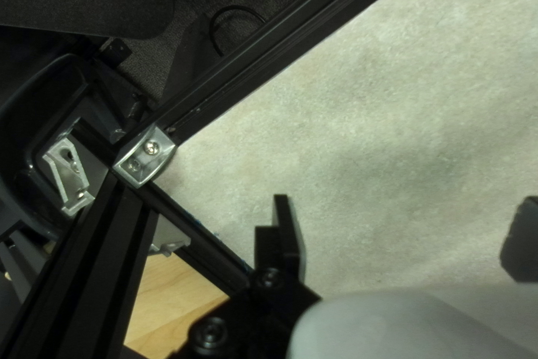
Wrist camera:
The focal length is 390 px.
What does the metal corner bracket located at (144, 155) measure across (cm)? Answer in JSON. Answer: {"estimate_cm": 2.0}
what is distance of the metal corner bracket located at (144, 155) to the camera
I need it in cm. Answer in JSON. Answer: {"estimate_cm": 22.6}
